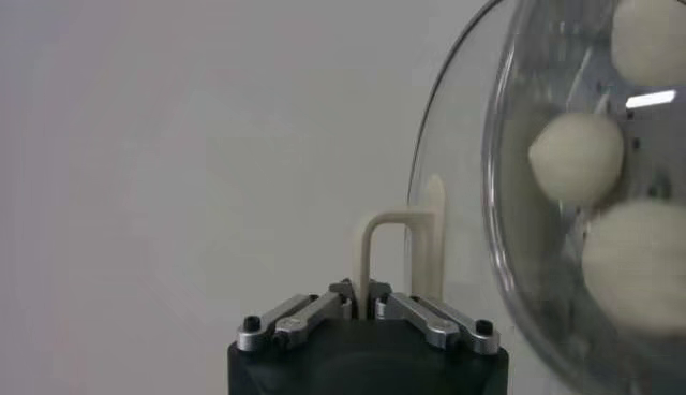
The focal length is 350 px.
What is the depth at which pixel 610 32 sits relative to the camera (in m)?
0.264

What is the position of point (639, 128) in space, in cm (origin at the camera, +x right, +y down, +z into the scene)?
(21.2, -5.1, 25.1)

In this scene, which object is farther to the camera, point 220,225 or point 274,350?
point 220,225

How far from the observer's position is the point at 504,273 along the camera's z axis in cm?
29.2

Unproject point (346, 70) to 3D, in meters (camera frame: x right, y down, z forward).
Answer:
(0.003, -0.190, 0.521)

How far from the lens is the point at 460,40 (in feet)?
1.701

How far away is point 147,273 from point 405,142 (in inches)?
17.57

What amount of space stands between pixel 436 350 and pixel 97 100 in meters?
0.592

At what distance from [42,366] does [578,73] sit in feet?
2.655

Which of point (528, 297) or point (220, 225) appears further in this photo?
point (220, 225)

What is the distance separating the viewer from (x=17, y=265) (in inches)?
21.36

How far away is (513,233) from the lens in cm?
30.4

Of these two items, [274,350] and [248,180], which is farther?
[248,180]

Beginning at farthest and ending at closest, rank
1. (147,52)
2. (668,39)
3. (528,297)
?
(147,52) → (528,297) → (668,39)

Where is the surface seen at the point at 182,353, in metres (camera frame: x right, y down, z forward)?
(-0.257, 0.245, 0.555)

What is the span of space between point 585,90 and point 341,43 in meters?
0.338

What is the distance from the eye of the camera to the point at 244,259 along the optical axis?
0.544 metres

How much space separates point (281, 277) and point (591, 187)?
42.1cm

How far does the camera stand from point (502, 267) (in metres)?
0.295

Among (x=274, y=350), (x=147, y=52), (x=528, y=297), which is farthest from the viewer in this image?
(x=147, y=52)

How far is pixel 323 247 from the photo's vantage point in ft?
1.778

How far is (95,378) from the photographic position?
555 mm

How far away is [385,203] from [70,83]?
0.503 meters
